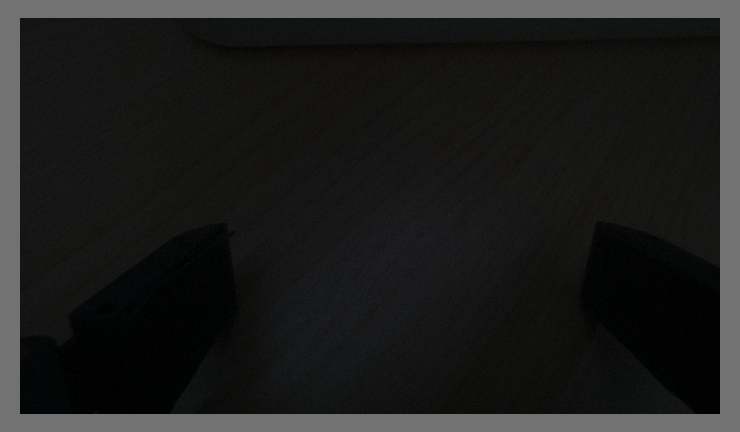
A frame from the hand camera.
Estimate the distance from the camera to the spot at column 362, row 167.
Around 11.7 centimeters
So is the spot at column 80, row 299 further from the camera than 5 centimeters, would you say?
Yes
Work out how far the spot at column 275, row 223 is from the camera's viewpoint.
Around 10.8 centimeters
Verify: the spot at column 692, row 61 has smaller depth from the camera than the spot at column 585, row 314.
No
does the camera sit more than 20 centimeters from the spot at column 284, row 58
No
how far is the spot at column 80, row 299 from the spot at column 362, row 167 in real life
Around 8.8 centimeters
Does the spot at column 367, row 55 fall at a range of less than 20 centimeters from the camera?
Yes
